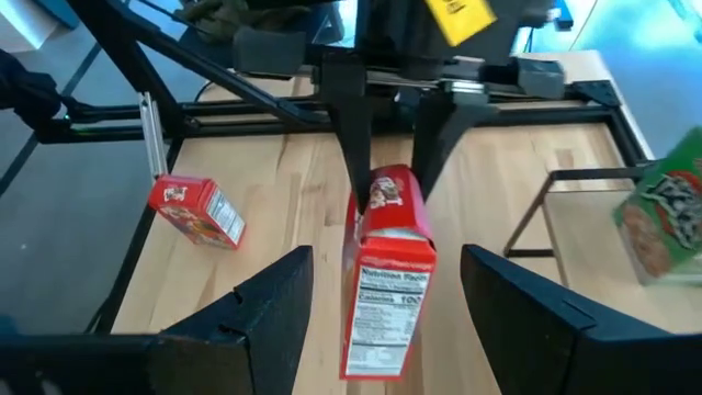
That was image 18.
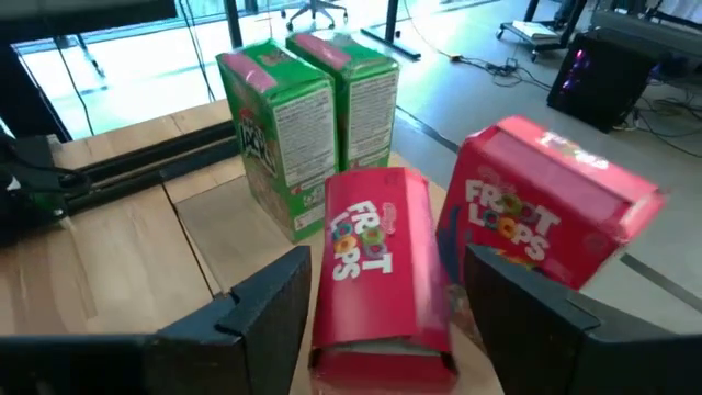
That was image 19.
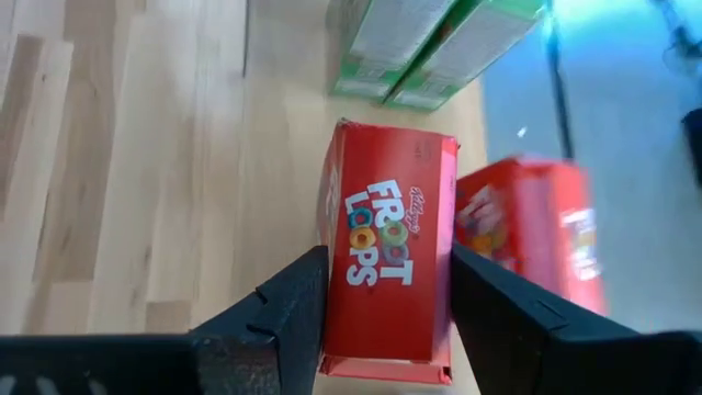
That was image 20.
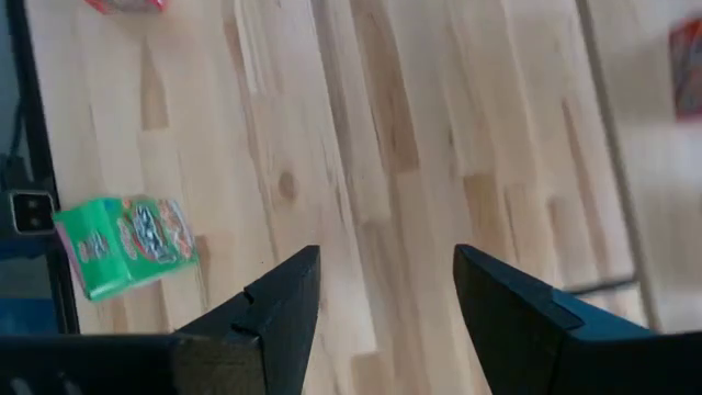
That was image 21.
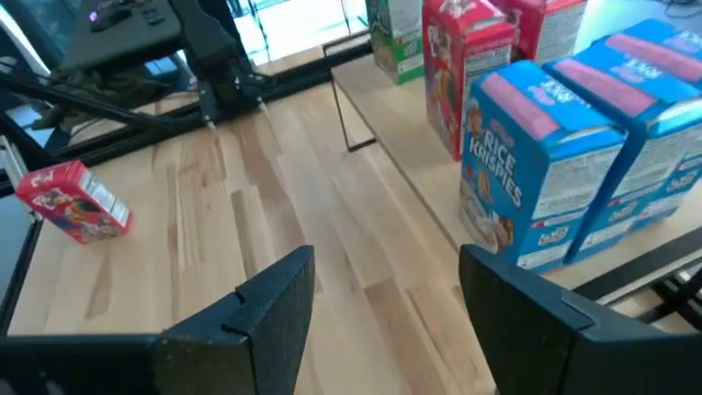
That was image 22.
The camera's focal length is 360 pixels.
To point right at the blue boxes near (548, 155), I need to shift 74 mm to the right and 18 mm up.
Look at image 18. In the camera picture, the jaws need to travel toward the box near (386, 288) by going down.
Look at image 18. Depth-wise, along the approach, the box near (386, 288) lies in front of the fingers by 62 mm.
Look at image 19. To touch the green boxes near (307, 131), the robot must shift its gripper 40 mm to the left, 19 mm up and 110 mm forward.
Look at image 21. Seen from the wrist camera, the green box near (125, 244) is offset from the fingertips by 200 mm to the left.
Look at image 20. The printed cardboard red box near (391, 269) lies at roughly 93 mm from the camera.
